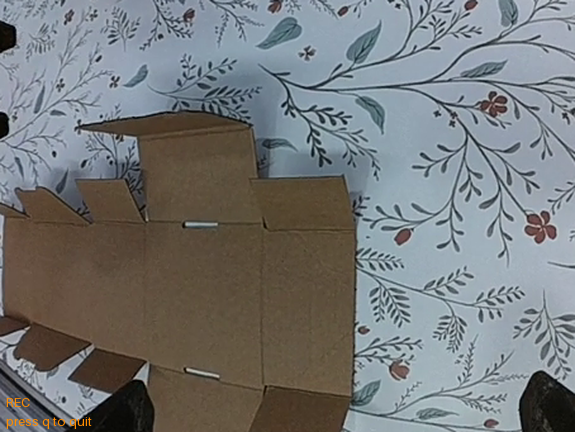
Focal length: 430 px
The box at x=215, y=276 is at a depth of 29 cm.
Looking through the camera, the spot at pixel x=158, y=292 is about 31 cm away.
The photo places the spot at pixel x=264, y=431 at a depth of 24 cm.
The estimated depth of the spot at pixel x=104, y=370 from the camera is 30 cm.
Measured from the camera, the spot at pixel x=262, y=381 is 27 cm away.
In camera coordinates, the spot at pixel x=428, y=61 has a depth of 24 cm.
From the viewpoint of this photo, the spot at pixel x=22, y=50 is 42 cm away.
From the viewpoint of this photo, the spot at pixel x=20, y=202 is 35 cm away.
